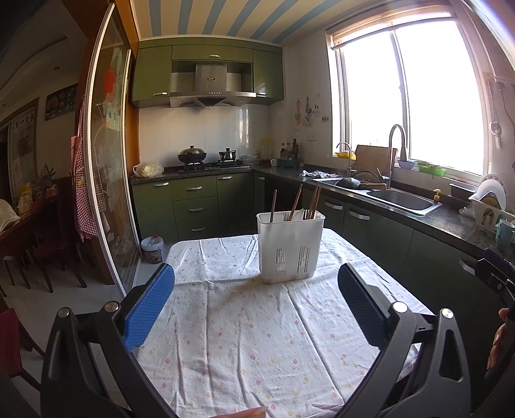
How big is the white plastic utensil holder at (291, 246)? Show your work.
Actual size ≈ 13.9 cm
Opposite edges: (258, 247), (320, 244)
Apparent size = √((320 − 258)² + (247 − 244)²) = 62 px
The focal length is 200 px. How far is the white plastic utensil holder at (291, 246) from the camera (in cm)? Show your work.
Distance = focal length × actual size ÷ apparent size = 200 × 13.9 ÷ 62 = 44.8 cm
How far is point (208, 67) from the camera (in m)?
1.77
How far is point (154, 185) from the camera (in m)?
1.73
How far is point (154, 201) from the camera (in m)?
1.78
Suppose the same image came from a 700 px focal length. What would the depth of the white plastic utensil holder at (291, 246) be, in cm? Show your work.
Distance = focal length × actual size ÷ apparent size = 700 × 13.9 ÷ 62 = 156.9 cm
